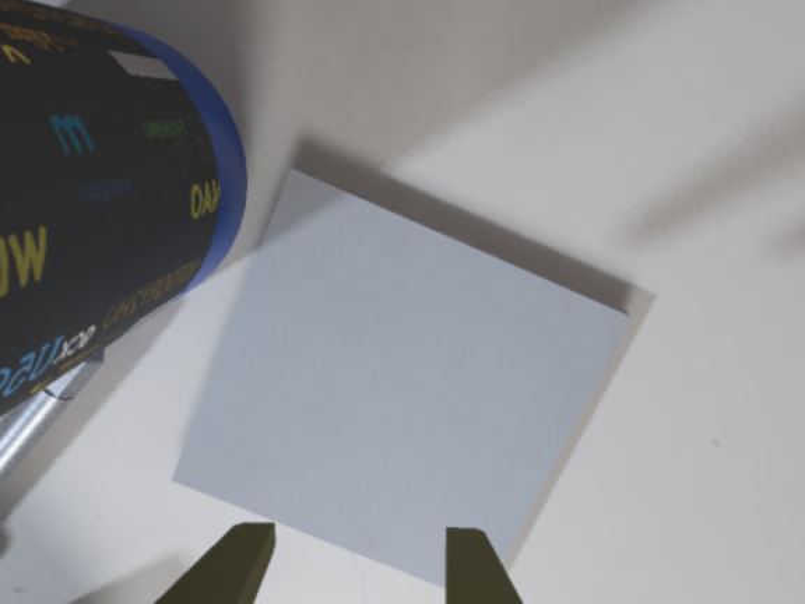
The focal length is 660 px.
The move that takes the tool tip to the tile, in its own frame, is 1 mm to the right, 7 mm up and 39 mm forward.
Counting only the direction the gripper points, the spot at (x=584, y=144) is ahead of the jaw tips by 41 mm.
Straight-line range from the fingertips to the spot at (x=203, y=203): 55 mm.
Aligning the TCP with the spot at (x=584, y=144) requires a shift to the right.
